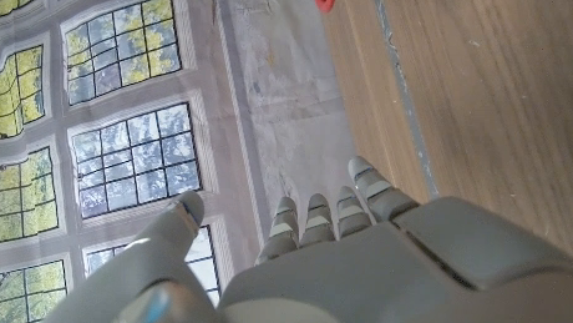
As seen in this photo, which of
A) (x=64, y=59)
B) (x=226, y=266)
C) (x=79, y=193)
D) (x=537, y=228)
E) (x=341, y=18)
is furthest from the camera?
(x=64, y=59)

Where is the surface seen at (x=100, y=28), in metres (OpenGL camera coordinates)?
(-0.396, 0.259, -0.576)

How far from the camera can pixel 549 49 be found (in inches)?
4.75

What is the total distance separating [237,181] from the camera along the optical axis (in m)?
0.502

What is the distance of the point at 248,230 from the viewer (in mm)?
488

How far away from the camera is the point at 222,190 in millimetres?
500

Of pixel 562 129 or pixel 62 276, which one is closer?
pixel 562 129

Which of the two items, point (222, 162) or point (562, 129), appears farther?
point (222, 162)

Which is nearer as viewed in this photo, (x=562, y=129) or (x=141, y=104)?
(x=562, y=129)

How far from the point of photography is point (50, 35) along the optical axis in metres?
0.602

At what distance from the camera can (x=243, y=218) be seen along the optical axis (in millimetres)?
492

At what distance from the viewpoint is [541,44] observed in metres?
0.124

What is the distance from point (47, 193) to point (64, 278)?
6.58 inches

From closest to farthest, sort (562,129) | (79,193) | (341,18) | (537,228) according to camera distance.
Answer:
(562,129) < (537,228) < (341,18) < (79,193)

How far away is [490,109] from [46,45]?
81.0cm

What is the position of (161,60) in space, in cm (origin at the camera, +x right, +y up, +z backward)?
(-25.1, 18.4, -54.7)

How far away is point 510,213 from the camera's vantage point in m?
0.162

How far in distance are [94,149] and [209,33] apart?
31.7cm

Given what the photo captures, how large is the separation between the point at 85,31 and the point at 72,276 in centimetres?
47.0

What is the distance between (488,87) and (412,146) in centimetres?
11.9

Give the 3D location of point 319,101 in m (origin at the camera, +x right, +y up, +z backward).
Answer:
(0.059, 0.101, -0.524)

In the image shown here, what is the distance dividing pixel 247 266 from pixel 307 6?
1.518 feet

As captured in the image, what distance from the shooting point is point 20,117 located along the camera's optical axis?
599mm
